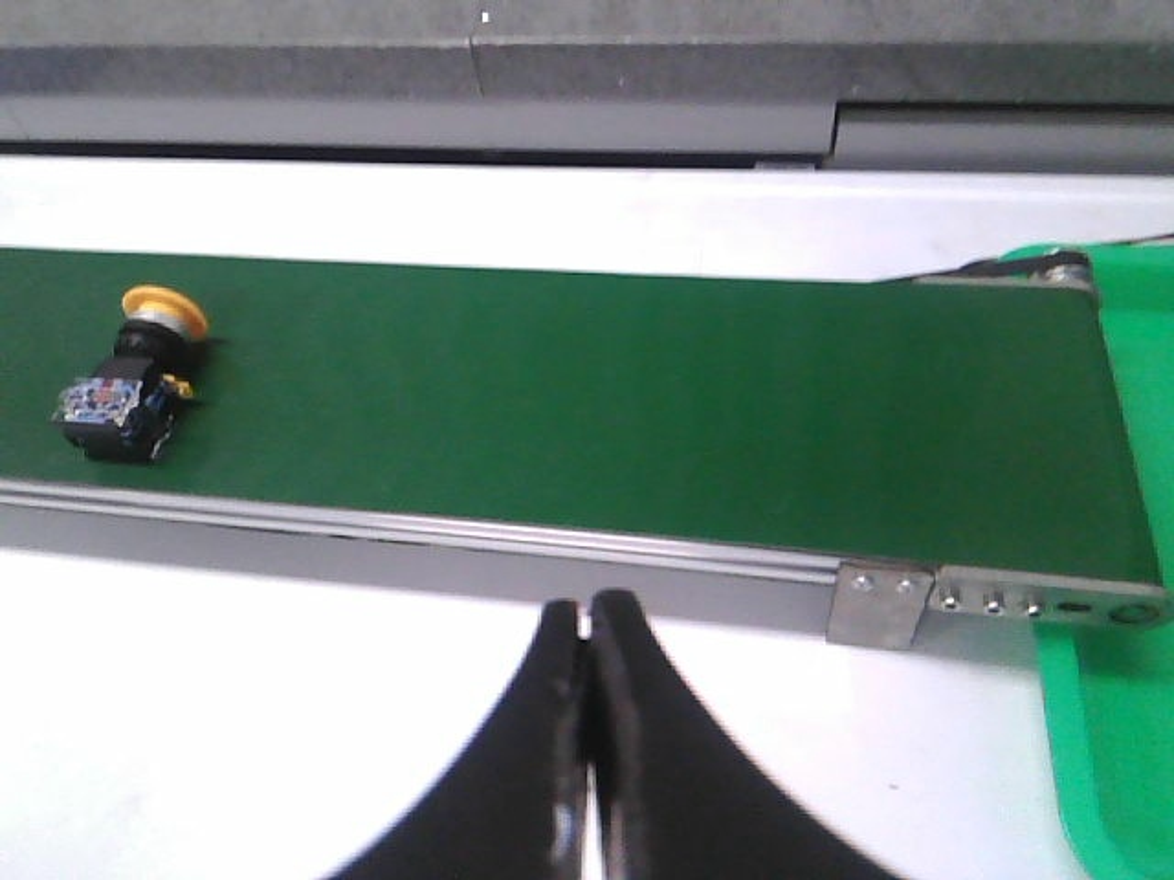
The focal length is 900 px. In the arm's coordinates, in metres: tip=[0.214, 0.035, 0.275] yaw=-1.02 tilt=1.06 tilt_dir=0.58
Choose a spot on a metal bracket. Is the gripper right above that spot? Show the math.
Metal bracket: at (877, 604)
Spot straight below the gripper: below the image
Error right in the image ~ 0.097 m
Error up in the image ~ 0.121 m
Image right, in the arm's axes = (cos(yaw), sin(yaw)) = (cos(-1.02), sin(-1.02)) = (0.523, -0.852)
Image up, in the arm's axes = (-sin(yaw), cos(yaw)) = (0.852, 0.523)
Move = error right * image right + error up * image up = 0.097 * (0.523, -0.852) + 0.121 * (0.852, 0.523) = (0.154, -0.019) m
New position = tip + move = (0.214, 0.035) + (0.154, -0.019) = (0.368, 0.016) m
Length of the move = sqrt(0.154**2 + (-0.019)**2) = 0.155 m
Lined up (within 0.02 m)? 0.155 >= 0.02, so no
